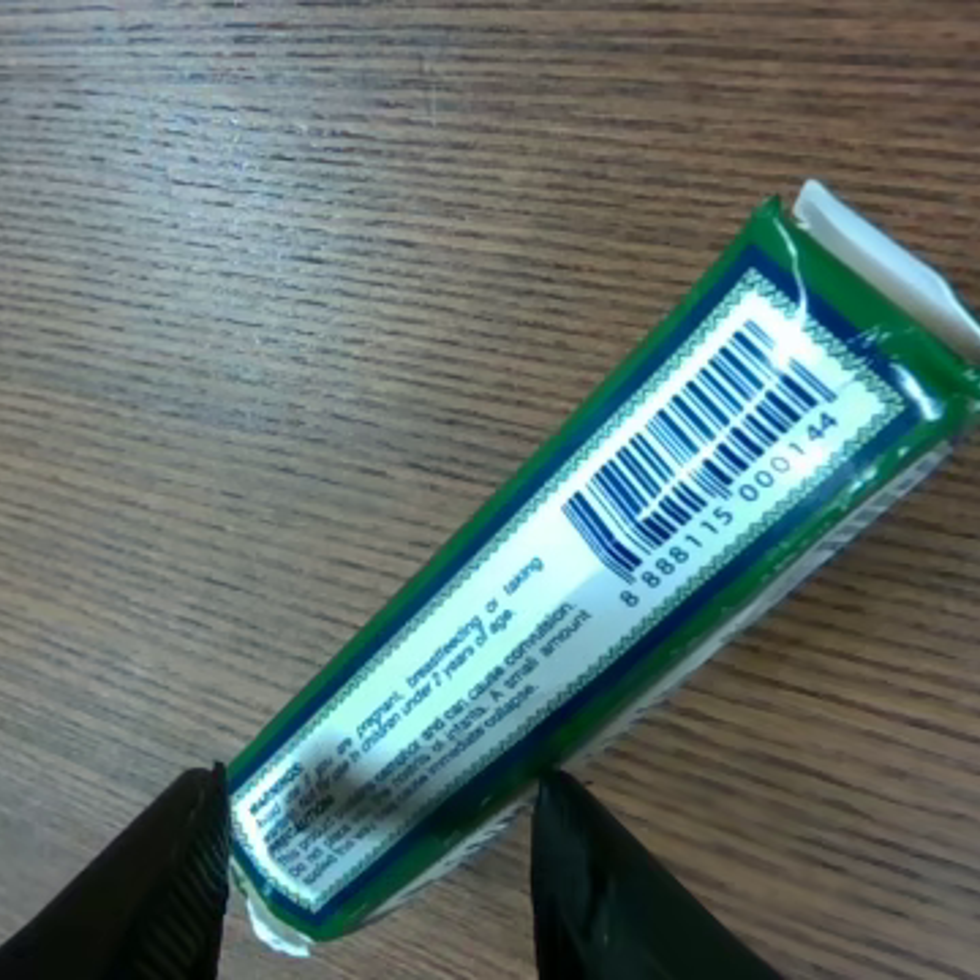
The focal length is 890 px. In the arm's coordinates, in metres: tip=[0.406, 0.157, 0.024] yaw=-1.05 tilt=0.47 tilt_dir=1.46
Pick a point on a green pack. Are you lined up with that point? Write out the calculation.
Green pack: at (782, 409)
Spot straight below the gripper: (383, 802)
Error right in the image ≈ 0.037 m
Error up in the image ≈ 0.044 m
Image right, in the arm's axes = (cos(yaw), sin(yaw)) = (cos(-1.05), sin(-1.05)) = (0.498, -0.867)
Image up, in the arm's axes = (-sin(yaw), cos(yaw)) = (0.867, 0.498)
Move = error right × image right + error up × image up = 0.037 × (0.498, -0.867) + 0.044 × (0.867, 0.498) = (0.057, -0.010) m
Target = tip + move = (0.406, 0.157) + (0.057, -0.010) = (0.463, 0.147) m
Length of the move = √(0.057² + (-0.010)²) = 0.058 m
Lined up (within 0.02 m)? 0.058 ≥ 0.02, so no
